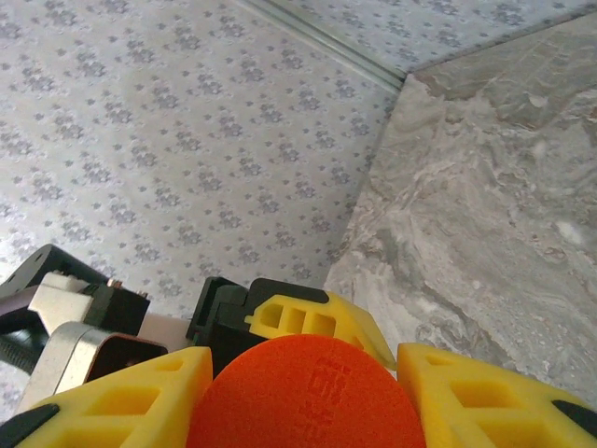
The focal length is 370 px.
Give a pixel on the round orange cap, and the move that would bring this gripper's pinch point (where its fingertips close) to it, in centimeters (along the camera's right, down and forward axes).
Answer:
(308, 392), offset (0.1, -0.1, -2.0)

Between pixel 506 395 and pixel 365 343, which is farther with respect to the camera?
pixel 365 343

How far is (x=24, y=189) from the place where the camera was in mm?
633

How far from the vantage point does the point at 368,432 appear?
0.070 meters

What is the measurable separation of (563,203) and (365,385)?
15.68 inches

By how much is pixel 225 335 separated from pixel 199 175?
58.8 cm

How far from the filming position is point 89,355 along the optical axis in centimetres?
11.9

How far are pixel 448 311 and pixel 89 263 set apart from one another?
0.631 m

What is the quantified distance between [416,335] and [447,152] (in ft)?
0.911

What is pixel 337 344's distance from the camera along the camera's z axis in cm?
7.8

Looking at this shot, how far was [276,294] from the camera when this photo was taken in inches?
6.55

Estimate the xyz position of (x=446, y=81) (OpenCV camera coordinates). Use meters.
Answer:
(0.252, -0.245, 0.621)

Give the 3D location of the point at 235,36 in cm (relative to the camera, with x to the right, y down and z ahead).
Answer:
(-12.3, -35.9, 69.3)

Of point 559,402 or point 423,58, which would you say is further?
point 423,58

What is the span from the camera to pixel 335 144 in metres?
0.795

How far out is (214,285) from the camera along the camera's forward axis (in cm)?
19.4

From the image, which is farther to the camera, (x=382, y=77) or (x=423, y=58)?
(x=382, y=77)

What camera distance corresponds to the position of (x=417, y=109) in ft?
2.204
